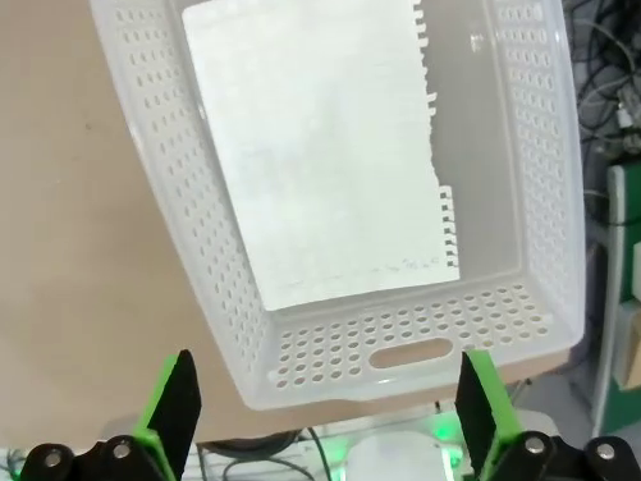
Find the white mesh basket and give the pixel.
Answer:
[543, 145]

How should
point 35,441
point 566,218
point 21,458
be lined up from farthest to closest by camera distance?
point 21,458
point 35,441
point 566,218

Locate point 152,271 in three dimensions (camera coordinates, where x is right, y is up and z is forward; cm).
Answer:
(-12.3, -2.3, 32.7)

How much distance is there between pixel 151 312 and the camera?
343 millimetres

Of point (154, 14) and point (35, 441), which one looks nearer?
point (154, 14)

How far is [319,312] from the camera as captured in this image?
1.094 feet

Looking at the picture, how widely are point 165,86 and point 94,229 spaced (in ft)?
0.442

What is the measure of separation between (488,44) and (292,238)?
0.581 feet

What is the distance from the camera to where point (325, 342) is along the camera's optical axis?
31.1cm

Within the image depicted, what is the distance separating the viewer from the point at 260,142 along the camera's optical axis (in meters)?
0.282

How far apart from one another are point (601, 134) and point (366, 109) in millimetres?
1052

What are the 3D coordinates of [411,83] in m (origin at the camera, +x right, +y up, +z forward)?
(0.054, 0.094, 0.264)

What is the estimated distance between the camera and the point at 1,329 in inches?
14.29

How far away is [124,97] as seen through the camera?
20.3cm

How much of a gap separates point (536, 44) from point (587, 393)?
5.286 feet

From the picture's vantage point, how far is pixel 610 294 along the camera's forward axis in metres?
1.154

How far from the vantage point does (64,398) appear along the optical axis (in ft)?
1.294

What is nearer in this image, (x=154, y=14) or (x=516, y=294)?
(x=154, y=14)
